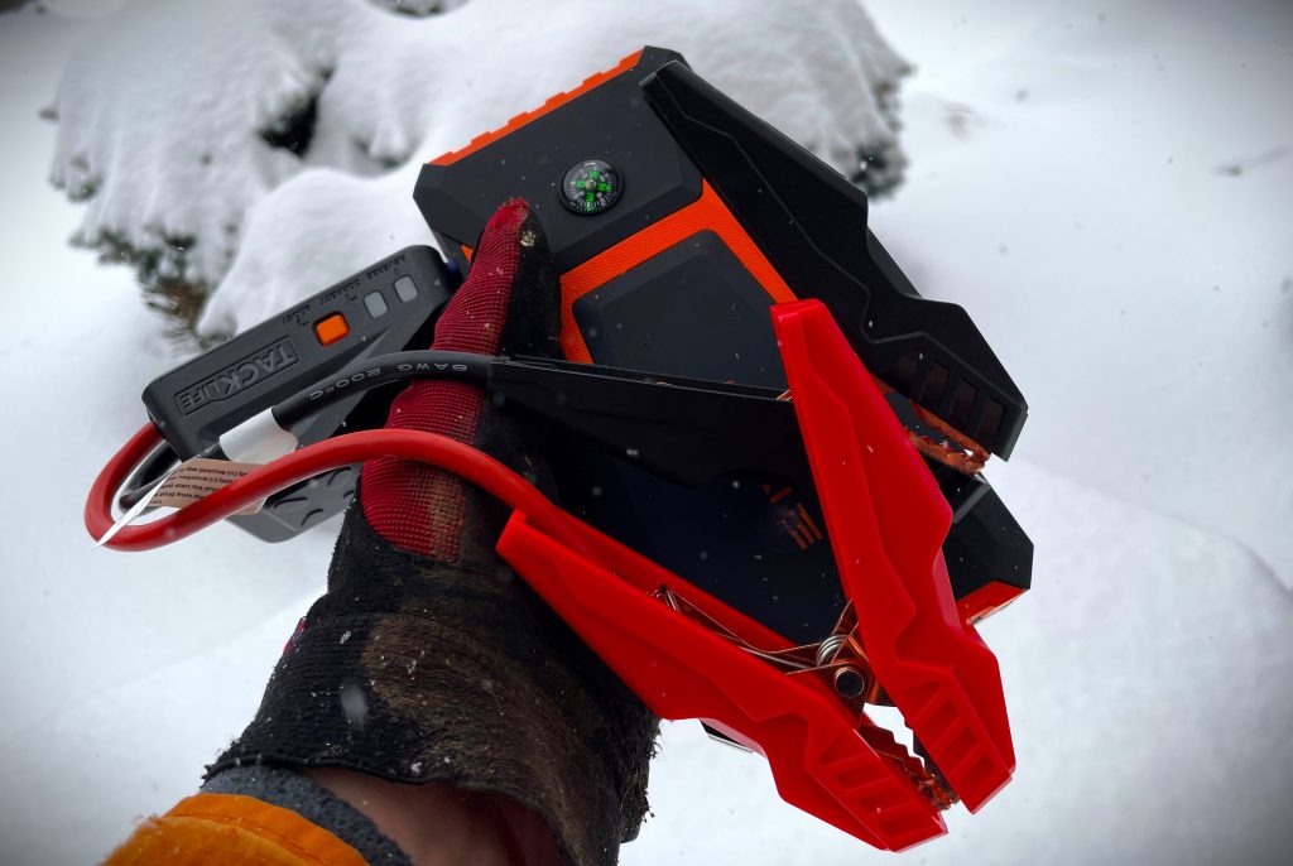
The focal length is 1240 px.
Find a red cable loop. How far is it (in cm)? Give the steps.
Pixel: (303, 471)
Edges: (90, 494), (547, 498)
Apparent size = √((547 − 90)² + (498 − 494)²) = 457 px
Real size ≈ 11.6 cm
Distance from the camera = focal length × real size ÷ apparent size = 1240 × 11.6 ÷ 457 = 31.5 cm
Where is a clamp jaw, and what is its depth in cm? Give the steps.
Pixel: (831, 669)
Edges: (572, 519), (971, 809)
Apparent size = √((971 − 572)² + (809 − 519)²) = 493 px
Real size ≈ 12.4 cm
Distance from the camera = focal length × real size ÷ apparent size = 1240 × 12.4 ÷ 493 = 31.2 cm
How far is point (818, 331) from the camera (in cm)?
29.6
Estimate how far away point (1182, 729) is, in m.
0.47
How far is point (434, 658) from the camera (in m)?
0.29
